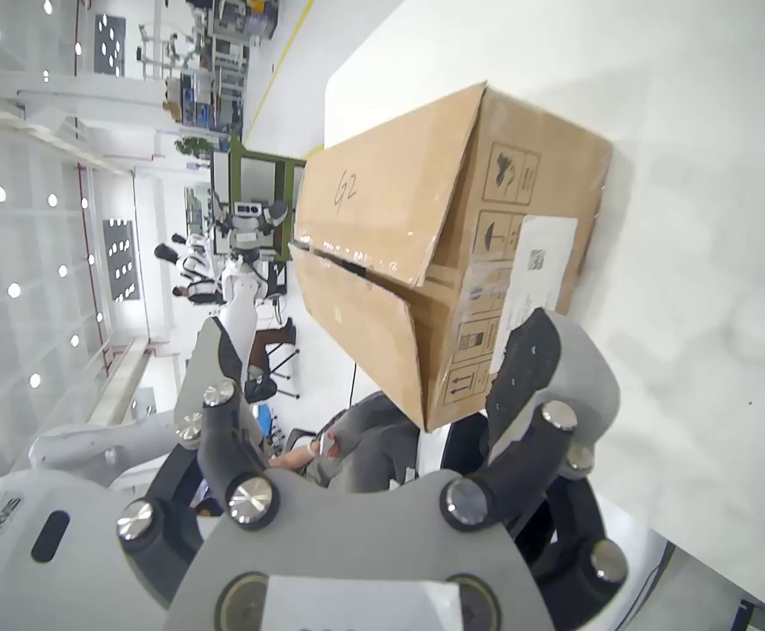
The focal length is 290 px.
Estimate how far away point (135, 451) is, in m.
0.513
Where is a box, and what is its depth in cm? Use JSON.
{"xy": [450, 220], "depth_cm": 18.5}
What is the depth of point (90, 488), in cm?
36.2
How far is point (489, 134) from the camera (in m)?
0.162
